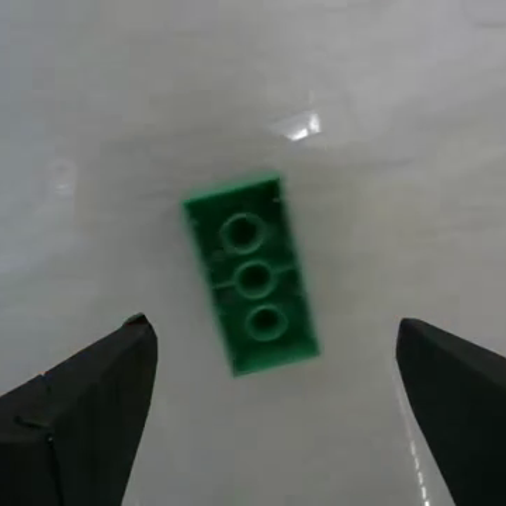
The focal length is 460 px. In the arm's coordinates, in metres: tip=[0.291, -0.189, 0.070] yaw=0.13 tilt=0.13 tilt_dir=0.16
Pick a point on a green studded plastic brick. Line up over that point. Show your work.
Green studded plastic brick: at (236, 212)
Where the gripper would land: (255, 277)
Offset right in the image ≈ -0.005 m
Offset up in the image ≈ 0.021 m
Image right, in the arm's axes = (cos(yaw), sin(yaw)) = (cos(0.13), sin(0.13)) = (0.992, 0.130)
Image up, in the arm's axes = (-sin(yaw), cos(yaw)) = (-0.130, 0.992)
Move = offset right · image right + offset up · image up = -0.005 · (0.992, 0.130) + 0.021 · (-0.130, 0.992) = (-0.008, 0.020) m
Goal = tip + move = (0.291, -0.189) + (-0.008, 0.020) = (0.283, -0.169) m
Length of the move = √((-0.008)² + 0.020²) = 0.022 m
Lined up to begin with (within 0.02 m)? 0.022 ≥ 0.02, so no
